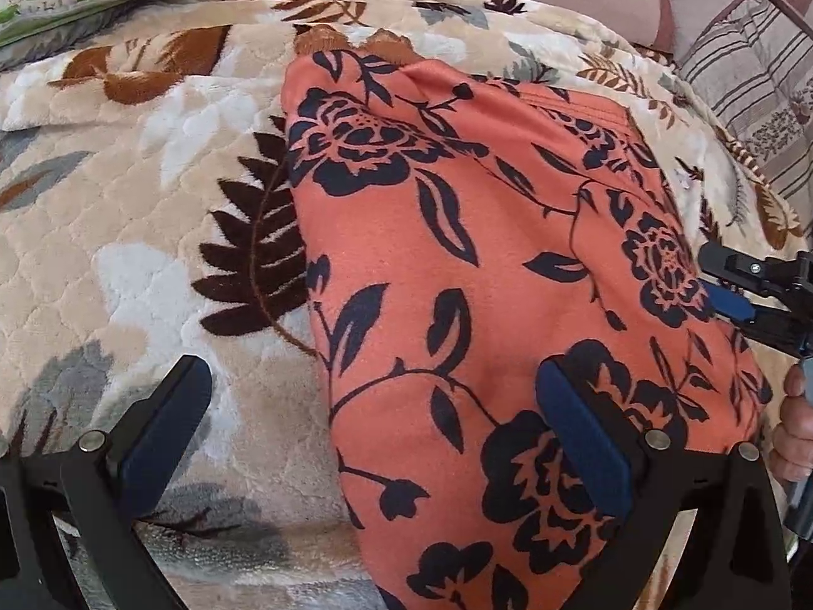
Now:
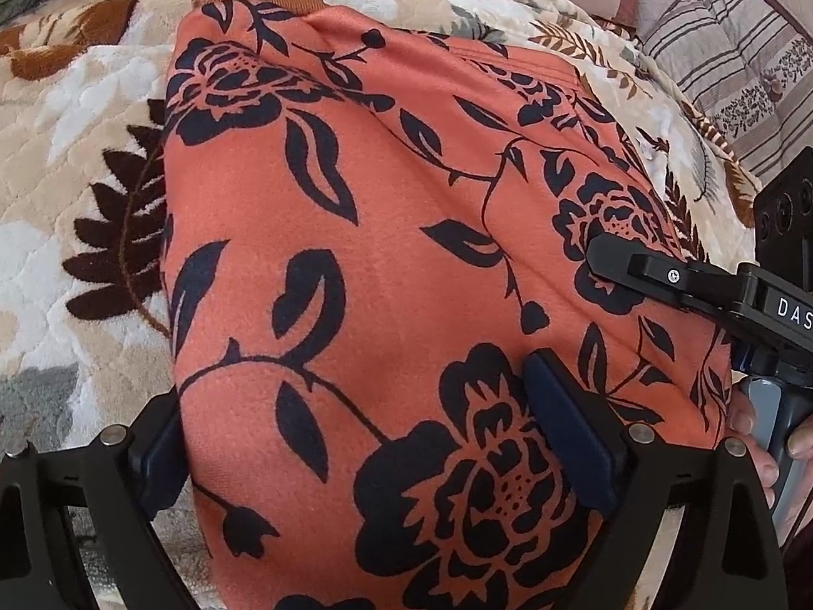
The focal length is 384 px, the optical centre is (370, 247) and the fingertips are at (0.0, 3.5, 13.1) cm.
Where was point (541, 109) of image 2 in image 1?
[599, 154]
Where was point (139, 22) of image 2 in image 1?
[231, 54]
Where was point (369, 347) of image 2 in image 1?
[490, 358]
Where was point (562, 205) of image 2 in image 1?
[628, 234]
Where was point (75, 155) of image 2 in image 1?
[188, 182]
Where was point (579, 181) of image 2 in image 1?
[637, 216]
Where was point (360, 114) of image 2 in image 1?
[469, 168]
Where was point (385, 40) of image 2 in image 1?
[472, 92]
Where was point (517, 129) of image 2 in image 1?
[584, 173]
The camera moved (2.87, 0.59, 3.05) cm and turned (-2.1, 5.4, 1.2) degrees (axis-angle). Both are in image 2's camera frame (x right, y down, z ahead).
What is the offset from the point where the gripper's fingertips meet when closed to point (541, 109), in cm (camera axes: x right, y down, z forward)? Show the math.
In image 1: (599, 154)
Lens distortion: large, but it has little effect on this depth
Corrected for the turn = (599, 154) rotated by (2.1, -5.4, -1.2) degrees = (552, 140)
Disparity in y = 140 - 109 = 31 px
Pixels from centre = 140 - 247 = -107 px
Depth = (focal length * move down - pixels from centre * move ahead) / disparity = (384 * 0.59 - (-107) * 3.05) / 31 = (226.56 - (-326.35)) / 31 = 552.91 / 31 = 17.8 cm
Right of the camera: about 9.0 cm
Down from the camera: about -7.2 cm
From the fingertips = (right, down, depth) - fingertips = (9.0, -7.2, 17.8) - (0.0, 3.5, 13.1) = (9.0, -10.7, 4.7) cm
If I closed now, would that point be between the fingertips? no
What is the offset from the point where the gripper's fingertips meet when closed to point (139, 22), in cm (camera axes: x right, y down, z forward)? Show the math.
In image 1: (231, 54)
Lens distortion: too large to triangulate
Estimated depth: about 17.8 cm
Right of the camera: about -14.5 cm
Down from the camera: about -14.1 cm
From the fingertips = (right, down, depth) - fingertips = (-14.5, -14.1, 17.8) - (0.0, 3.5, 13.1) = (-14.5, -17.6, 4.7) cm
If I closed now, would that point be between the fingertips? no
